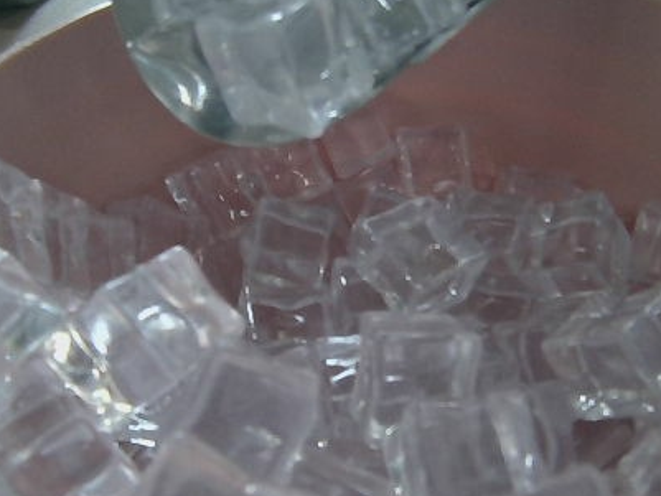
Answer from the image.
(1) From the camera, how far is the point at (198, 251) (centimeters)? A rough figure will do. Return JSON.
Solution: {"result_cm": 22}
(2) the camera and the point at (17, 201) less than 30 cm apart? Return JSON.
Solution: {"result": true}
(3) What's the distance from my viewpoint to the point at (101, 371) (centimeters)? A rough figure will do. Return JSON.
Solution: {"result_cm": 13}
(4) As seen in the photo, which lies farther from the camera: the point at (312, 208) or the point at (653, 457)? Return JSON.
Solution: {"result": "point at (312, 208)"}
